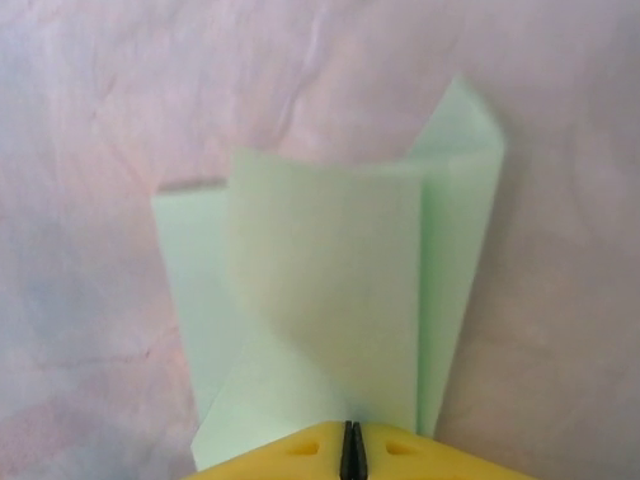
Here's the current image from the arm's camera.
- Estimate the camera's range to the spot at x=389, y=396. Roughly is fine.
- about 8 cm
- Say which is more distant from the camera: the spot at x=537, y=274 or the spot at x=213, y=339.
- the spot at x=213, y=339
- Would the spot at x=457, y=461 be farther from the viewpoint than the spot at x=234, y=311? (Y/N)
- N
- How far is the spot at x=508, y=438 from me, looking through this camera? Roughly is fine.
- about 8 cm
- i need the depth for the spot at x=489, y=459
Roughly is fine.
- about 8 cm
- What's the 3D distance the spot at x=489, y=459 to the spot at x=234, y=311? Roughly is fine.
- about 6 cm
